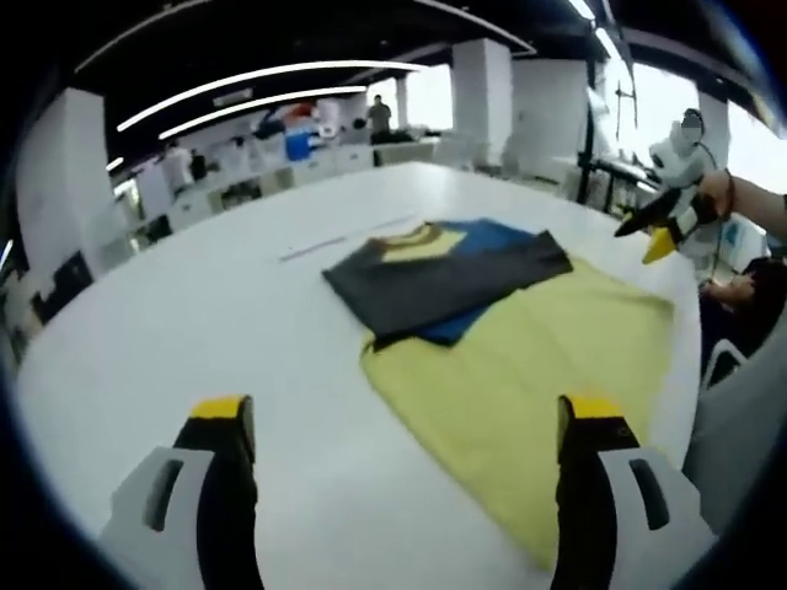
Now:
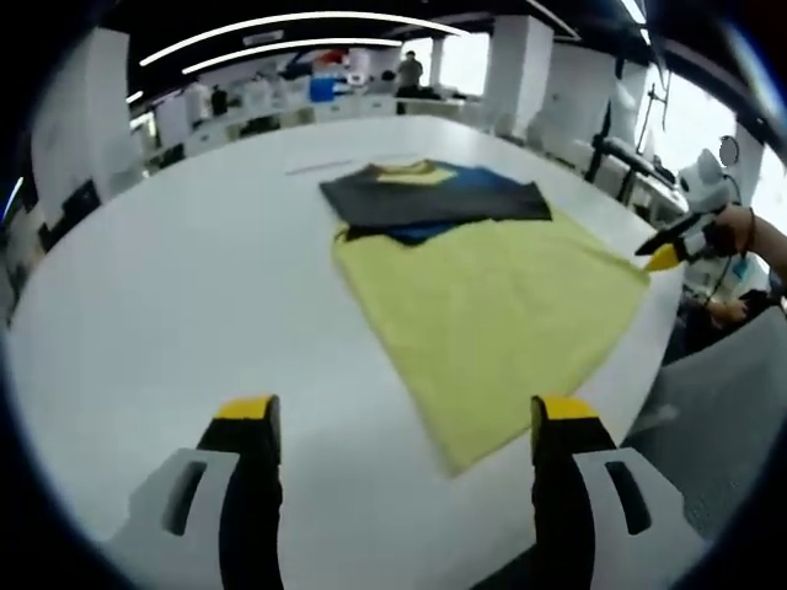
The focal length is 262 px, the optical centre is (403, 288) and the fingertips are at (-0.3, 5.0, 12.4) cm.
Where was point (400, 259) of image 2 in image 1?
[440, 366]
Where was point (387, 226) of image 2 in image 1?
[416, 327]
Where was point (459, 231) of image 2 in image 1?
[491, 313]
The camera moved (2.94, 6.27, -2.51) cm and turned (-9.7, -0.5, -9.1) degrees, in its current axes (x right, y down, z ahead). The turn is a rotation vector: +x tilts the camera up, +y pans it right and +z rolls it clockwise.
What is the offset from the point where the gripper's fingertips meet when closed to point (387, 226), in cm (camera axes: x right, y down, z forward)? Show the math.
Match in image 1: (416, 327)
Lens distortion: small
With the camera's turn undone = (416, 327) rotated by (9.7, 0.5, 9.1) degrees = (415, 284)
Disparity in y = 284 − 226 = 58 px
Pixels from centre = 284 − 288 = -4 px
Depth = (focal length × move down − pixels from centre × move ahead) ÷ disparity = (262 × 6.27 − (-4) × (-2.51)) ÷ 58 = (1642.74 − 10.04) ÷ 58 = 1632.7 ÷ 58 = 28.2 cm
Right of the camera ≈ -1.7 cm
Down from the camera ≈ -6.8 cm
Offset = (right, down, depth) − fingertips = (-1.7, -6.8, 28.2) − (-0.3, 5.0, 12.4) = (-1.4, -11.8, 15.8) cm
Between the fingers? no
